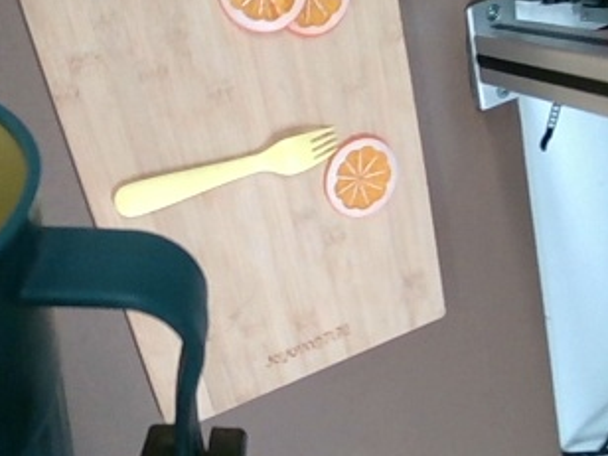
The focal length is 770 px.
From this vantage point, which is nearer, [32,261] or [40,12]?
[32,261]

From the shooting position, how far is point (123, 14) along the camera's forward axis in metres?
0.449

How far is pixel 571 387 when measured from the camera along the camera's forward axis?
748mm

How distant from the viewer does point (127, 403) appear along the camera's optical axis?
21.87 inches

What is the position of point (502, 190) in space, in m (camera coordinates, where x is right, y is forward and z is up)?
(0.159, 0.631, 0.031)

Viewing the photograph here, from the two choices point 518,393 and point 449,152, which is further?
point 518,393

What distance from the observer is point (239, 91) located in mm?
495

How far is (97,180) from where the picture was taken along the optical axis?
476 mm

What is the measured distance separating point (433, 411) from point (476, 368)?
0.054 metres

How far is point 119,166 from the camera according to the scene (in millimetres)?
479

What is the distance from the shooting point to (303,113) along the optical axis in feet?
1.705

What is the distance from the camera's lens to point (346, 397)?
63.6 cm

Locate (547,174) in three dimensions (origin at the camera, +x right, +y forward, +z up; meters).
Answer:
(0.202, 0.654, 0.045)

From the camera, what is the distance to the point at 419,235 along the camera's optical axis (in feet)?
1.946

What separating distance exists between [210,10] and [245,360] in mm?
253

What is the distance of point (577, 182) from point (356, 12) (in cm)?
27.7

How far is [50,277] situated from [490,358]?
0.616 metres

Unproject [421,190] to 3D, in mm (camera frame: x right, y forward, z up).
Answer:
(86, 580, 28)

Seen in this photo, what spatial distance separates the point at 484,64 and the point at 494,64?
1.1cm

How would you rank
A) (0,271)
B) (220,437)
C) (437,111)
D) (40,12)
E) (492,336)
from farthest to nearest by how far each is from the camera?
1. (492,336)
2. (437,111)
3. (40,12)
4. (220,437)
5. (0,271)

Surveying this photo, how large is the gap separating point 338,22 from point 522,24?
14.0cm

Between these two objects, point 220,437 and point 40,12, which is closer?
point 220,437

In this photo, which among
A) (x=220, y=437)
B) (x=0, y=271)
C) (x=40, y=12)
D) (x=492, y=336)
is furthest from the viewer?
(x=492, y=336)
